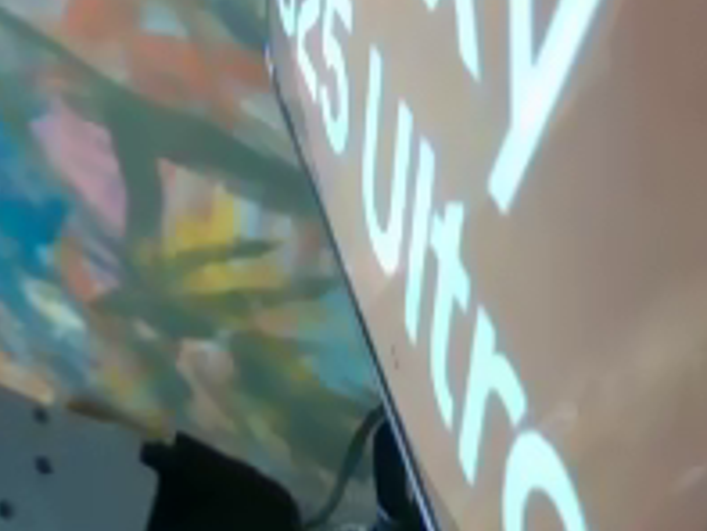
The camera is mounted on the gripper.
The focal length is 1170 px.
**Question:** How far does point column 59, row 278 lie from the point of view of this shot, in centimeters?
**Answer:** The estimated depth of point column 59, row 278 from the camera is 144.3 cm.

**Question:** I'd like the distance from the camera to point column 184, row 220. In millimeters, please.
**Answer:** From the viewpoint of this photo, point column 184, row 220 is 1280 mm away.

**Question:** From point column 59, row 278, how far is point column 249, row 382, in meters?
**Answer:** Point column 59, row 278 and point column 249, row 382 sit about 0.276 m from each other.

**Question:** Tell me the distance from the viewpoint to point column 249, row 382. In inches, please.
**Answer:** The depth of point column 249, row 382 is 60.2 in.

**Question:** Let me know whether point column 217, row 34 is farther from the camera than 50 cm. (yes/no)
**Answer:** yes

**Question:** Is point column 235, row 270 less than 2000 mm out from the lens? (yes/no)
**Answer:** yes

